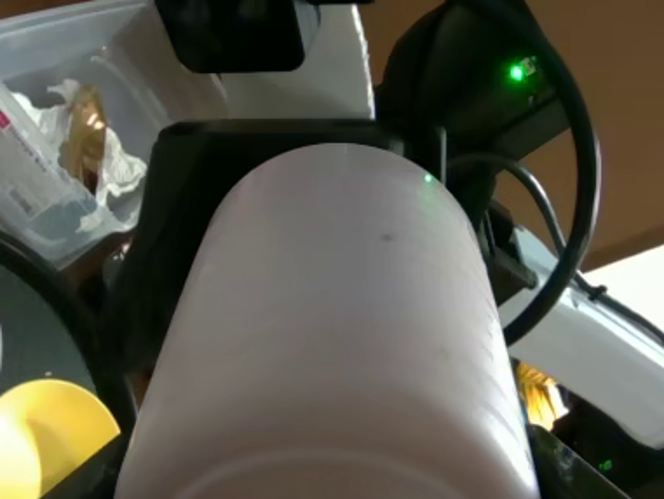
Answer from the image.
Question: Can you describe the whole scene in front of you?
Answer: A large, smooth, whitish rounded object takes up the centre of the view, with black parts behind it and black cables to the right. At the upper left is a clear plastic container with crumpled white material and something brownish inside, and at the lower left is a bright yellow curved object. On the right there are small green lights, a white curved part and a brown surface in the background.

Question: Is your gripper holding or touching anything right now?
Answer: I can't tell for sure, because a big, pale rounded object fills the middle of my view and I can't make out any fingers gripping something.

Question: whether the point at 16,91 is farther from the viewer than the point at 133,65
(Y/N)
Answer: N

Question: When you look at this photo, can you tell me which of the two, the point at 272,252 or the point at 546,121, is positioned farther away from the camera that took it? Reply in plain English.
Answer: Measured from the camera, the farther of the point at 272,252 and the point at 546,121 is the point at 546,121.

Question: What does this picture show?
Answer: It shows a close-up of a pale, rounded object surrounded by black equipment and cables, with a clear plastic container and a yellow object off to the left.

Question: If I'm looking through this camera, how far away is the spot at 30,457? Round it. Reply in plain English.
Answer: Measured from the camera, the spot at 30,457 is 42cm away.

